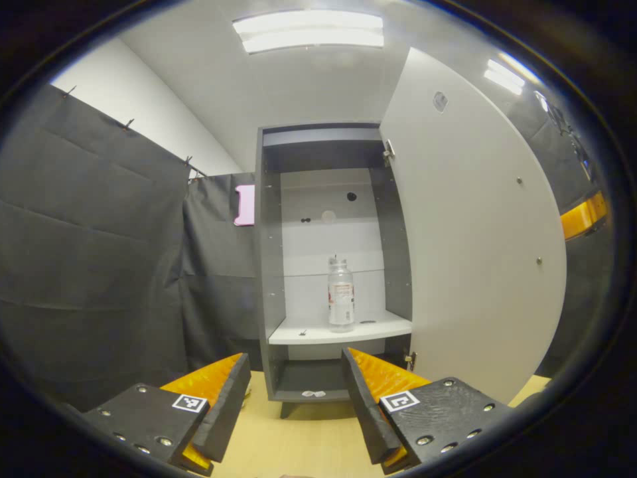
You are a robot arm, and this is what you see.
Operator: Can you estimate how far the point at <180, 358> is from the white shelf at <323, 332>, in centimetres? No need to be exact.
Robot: Approximately 98 cm
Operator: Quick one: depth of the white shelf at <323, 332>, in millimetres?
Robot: Approximately 504 mm
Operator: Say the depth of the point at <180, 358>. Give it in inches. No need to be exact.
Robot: Approximately 33 in
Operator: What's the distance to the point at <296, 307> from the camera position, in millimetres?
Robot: Approximately 739 mm
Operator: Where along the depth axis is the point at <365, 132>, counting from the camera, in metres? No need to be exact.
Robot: Approximately 0.58 m
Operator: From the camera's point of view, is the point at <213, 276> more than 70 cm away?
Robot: Yes
